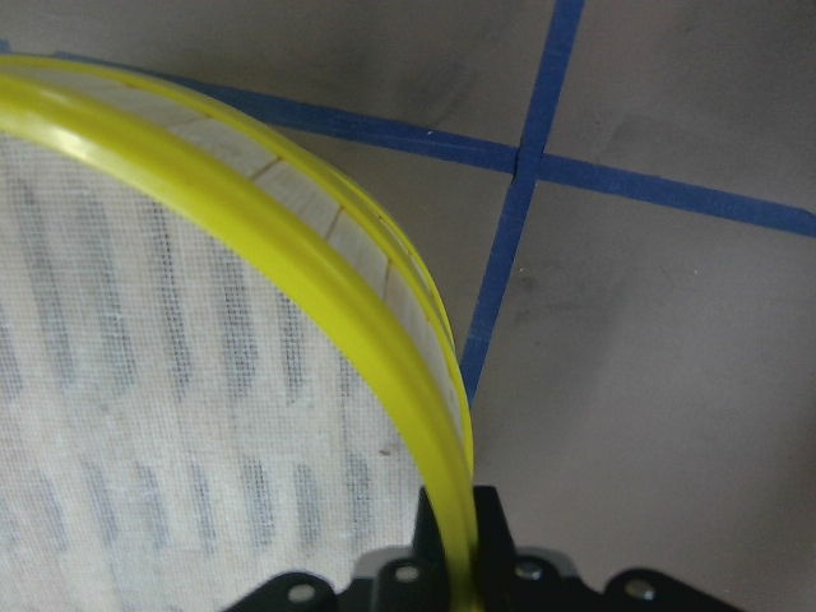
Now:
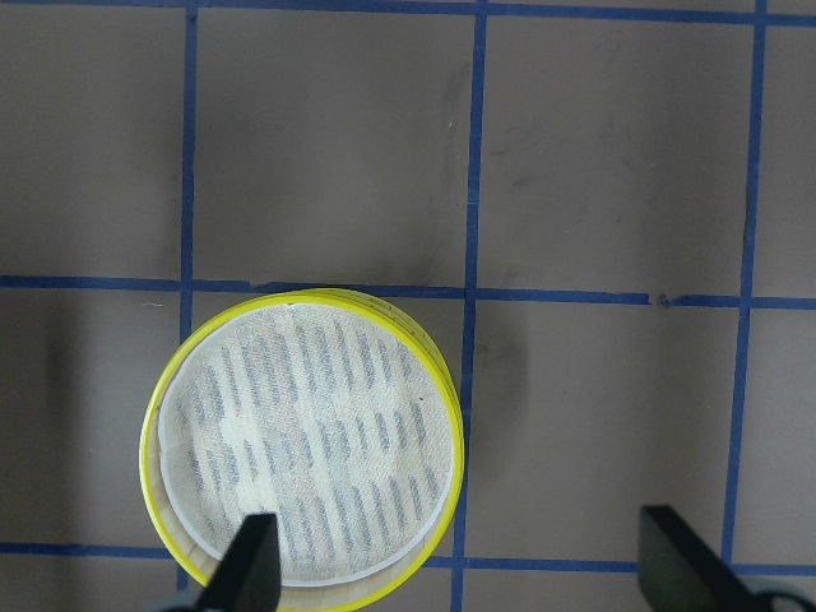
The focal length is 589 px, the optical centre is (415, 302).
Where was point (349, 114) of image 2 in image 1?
out of view
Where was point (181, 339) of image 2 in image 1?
out of view
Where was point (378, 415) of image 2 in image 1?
[253, 469]
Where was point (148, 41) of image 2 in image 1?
out of view
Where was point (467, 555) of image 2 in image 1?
out of view
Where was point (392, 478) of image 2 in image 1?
hidden
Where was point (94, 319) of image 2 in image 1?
out of view
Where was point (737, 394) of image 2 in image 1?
out of view
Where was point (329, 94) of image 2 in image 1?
out of view
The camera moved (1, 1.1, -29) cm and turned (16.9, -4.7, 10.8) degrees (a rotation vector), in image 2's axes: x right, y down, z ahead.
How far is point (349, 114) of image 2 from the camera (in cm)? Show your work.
Match in image 1: out of view, so can't triangulate
Depth by eye: about 49.9 cm
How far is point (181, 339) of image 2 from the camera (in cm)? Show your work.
Match in image 1: out of view, so can't triangulate
Depth by eye: about 51.1 cm
